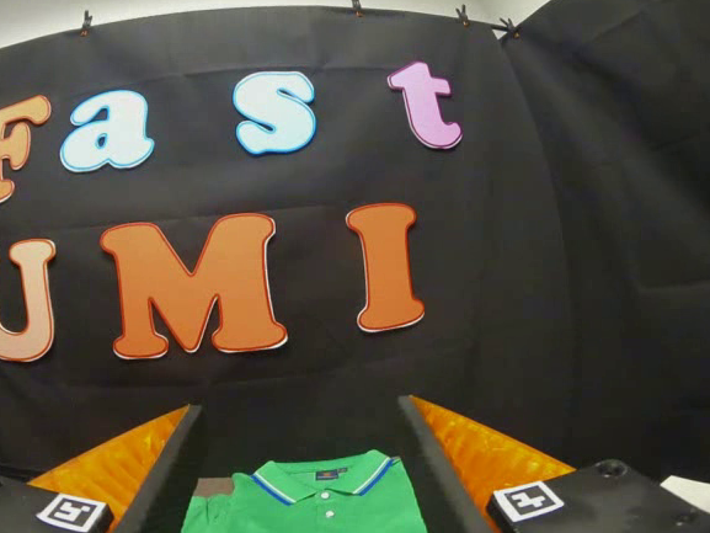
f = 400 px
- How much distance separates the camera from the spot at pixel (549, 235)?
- roughly 41.2 in
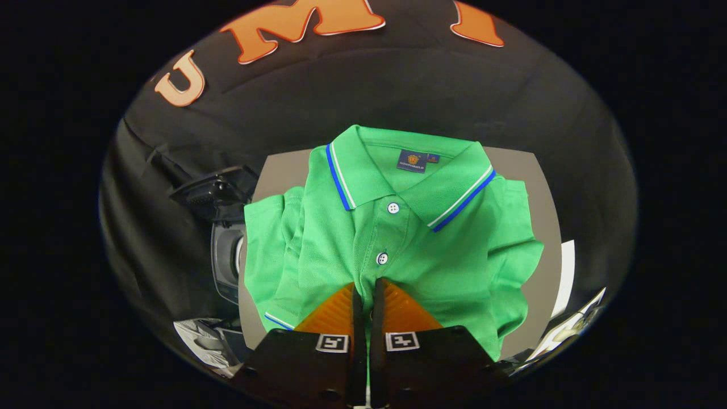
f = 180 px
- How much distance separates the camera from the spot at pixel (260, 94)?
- roughly 16.1 in
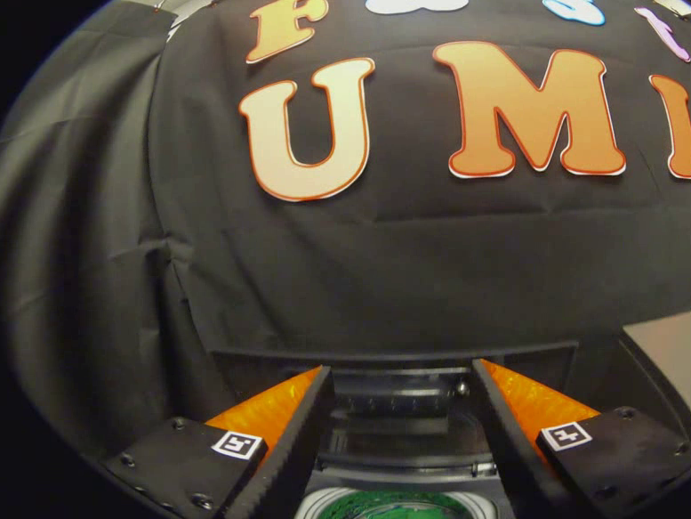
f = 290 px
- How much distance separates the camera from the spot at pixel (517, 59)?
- roughly 13.6 in
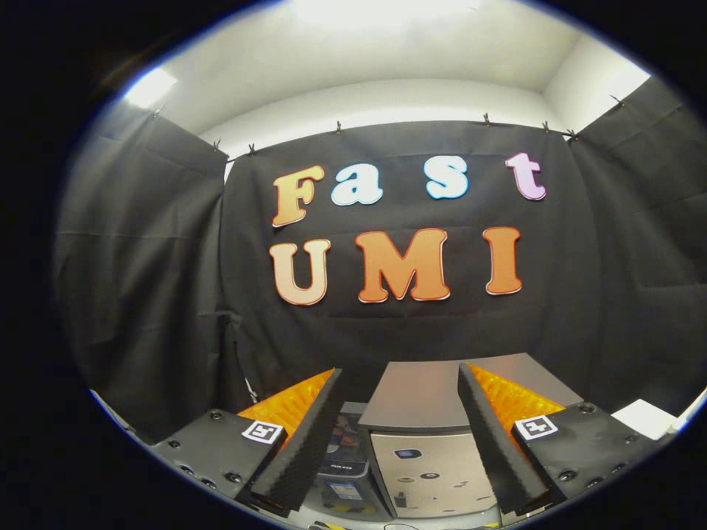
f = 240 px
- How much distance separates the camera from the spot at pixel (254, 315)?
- roughly 45.3 in
